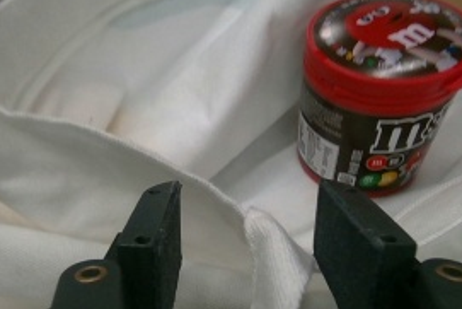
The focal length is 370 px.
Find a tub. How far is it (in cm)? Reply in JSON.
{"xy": [384, 91], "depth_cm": 13.2}
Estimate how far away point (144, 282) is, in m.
0.072
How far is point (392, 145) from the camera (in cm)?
15.3
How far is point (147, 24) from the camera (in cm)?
18.7
